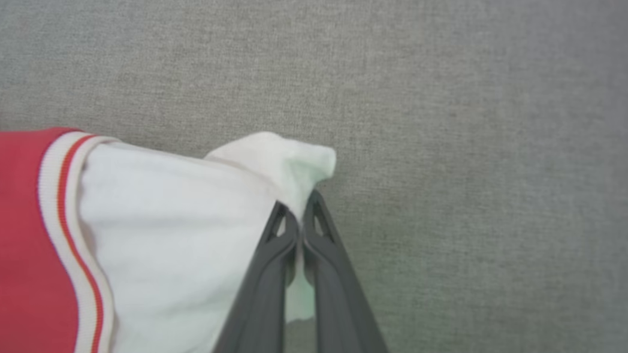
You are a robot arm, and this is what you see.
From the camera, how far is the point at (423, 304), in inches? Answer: 5.3 in
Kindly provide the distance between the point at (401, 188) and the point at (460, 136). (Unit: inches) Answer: 1.6 in
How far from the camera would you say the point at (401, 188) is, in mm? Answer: 144 mm
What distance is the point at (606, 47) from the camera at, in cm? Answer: 16.1 cm
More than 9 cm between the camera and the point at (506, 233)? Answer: yes
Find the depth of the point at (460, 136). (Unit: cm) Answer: 14.9 cm
